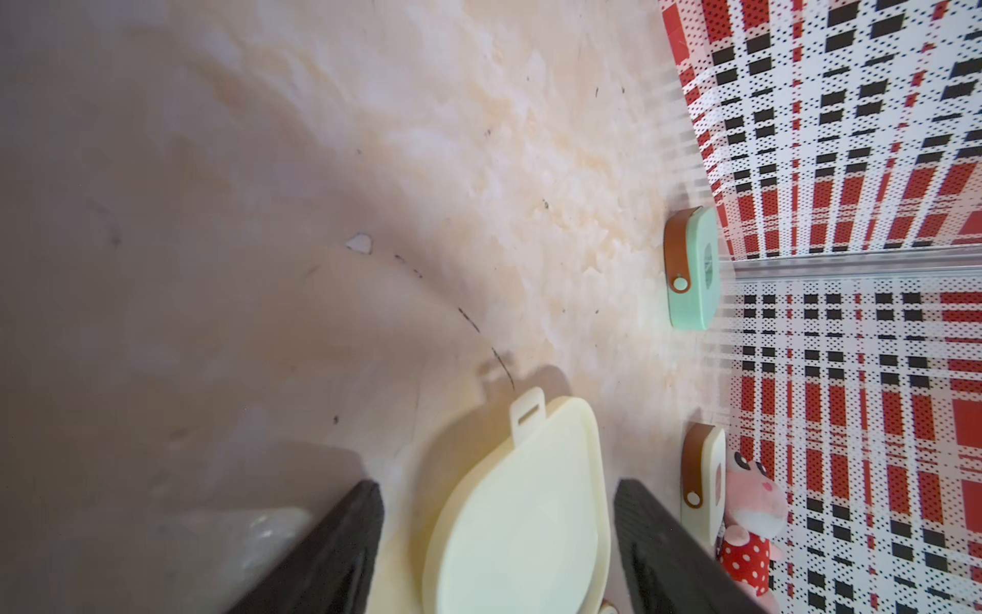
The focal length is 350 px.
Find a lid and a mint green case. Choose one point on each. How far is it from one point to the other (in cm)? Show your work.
Lid: pixel (519, 542), depth ≈ 13.2 cm
Mint green case: pixel (693, 305), depth ≈ 31.8 cm
Difference in the image plane ≈ 19.2 cm
Depth difference = 31.8 - 13.2 = 18.6 cm
Total distance = sqrt(difference in the image plane^2 + depth difference^2) = sqrt(19.2^2 + 18.6^2) = 26.7 cm
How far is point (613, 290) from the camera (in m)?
0.23
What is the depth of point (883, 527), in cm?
55.6
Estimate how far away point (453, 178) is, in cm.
12.1
